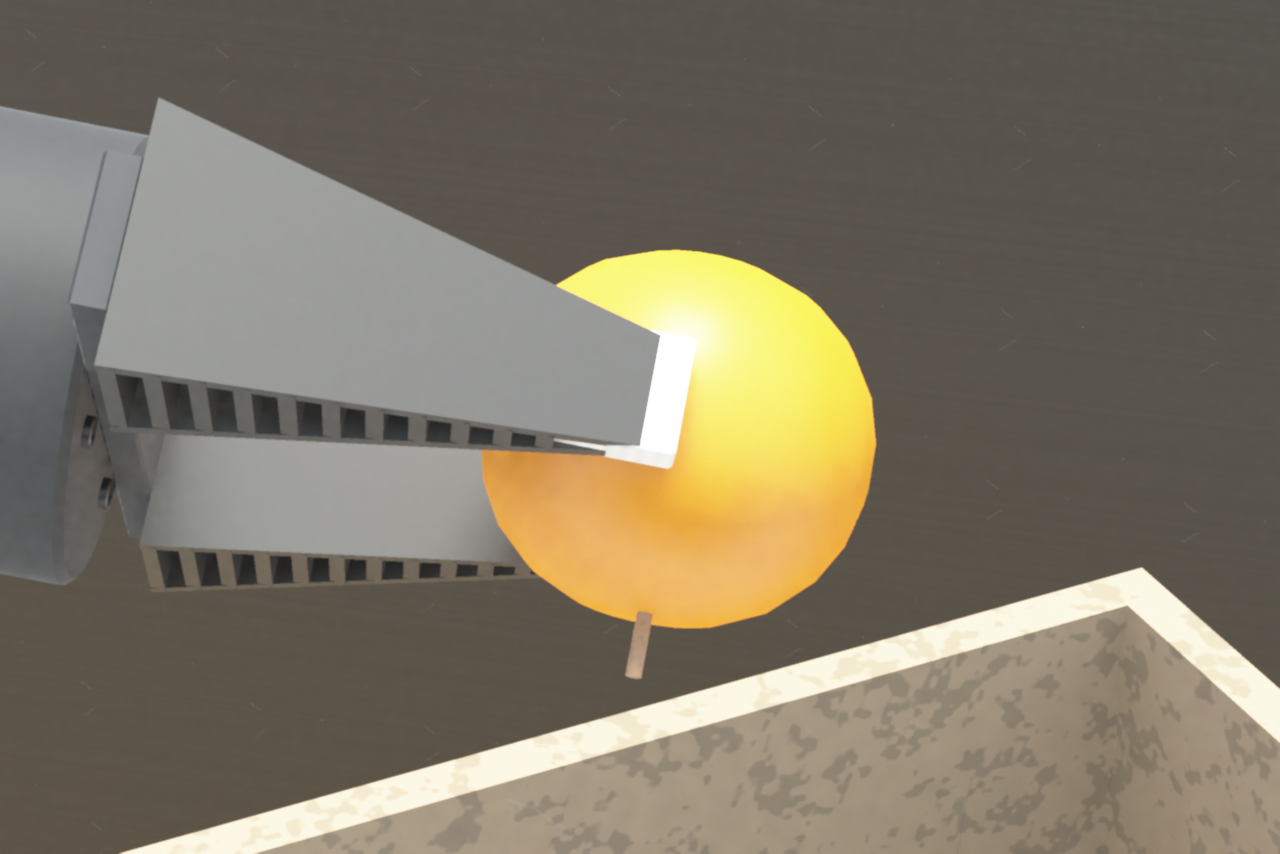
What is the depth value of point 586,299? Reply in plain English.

It's 53 cm away.

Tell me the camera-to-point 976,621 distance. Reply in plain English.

Depth: 40 cm.

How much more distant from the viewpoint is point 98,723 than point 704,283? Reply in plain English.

Approximately 46 cm.

